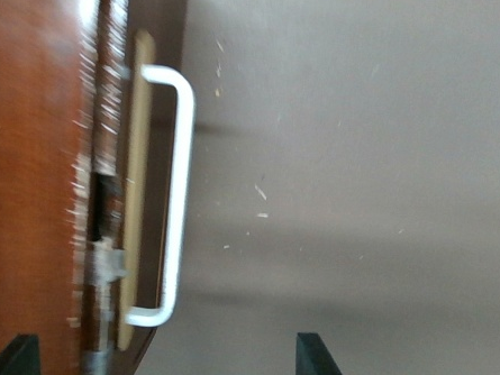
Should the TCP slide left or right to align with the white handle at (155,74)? Left.
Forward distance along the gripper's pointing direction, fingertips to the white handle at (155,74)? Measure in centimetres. About 10.7 cm.
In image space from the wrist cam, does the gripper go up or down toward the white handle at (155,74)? Up.
